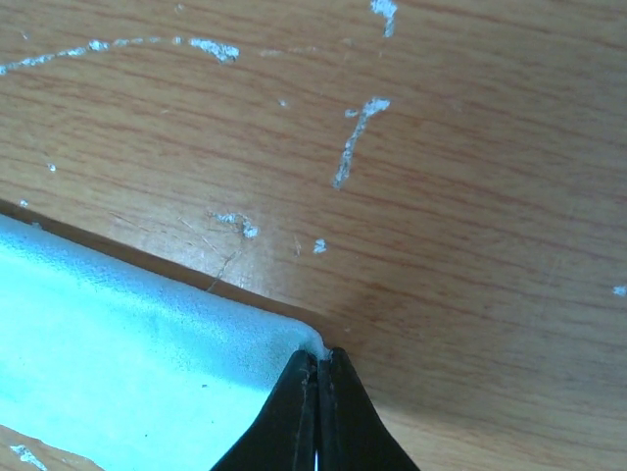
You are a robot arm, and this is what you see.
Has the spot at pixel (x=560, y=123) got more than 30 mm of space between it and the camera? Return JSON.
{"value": true}
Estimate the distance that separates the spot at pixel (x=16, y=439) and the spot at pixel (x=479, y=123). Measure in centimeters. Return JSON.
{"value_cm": 16.3}
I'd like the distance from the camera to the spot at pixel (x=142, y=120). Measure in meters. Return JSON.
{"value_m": 0.085}
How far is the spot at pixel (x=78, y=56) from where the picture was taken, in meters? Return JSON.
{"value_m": 0.083}
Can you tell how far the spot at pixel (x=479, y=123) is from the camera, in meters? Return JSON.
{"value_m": 0.075}
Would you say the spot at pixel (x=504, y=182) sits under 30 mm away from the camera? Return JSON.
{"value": false}
